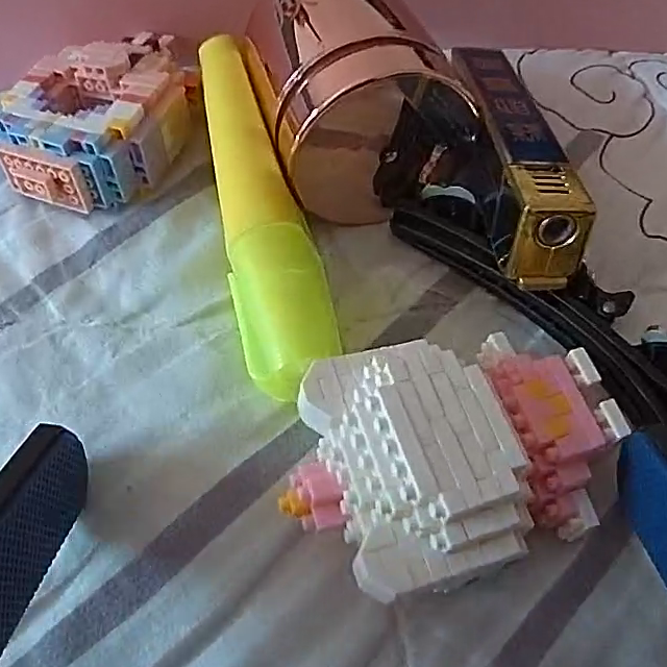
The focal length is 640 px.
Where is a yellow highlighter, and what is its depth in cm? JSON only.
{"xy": [276, 275], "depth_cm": 12.3}
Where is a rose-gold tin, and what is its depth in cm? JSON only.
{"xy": [335, 54], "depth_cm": 13.3}
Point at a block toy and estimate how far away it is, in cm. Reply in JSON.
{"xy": [439, 463], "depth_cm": 9.2}
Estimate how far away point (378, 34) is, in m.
0.136
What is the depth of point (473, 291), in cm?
14.2
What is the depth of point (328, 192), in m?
0.145
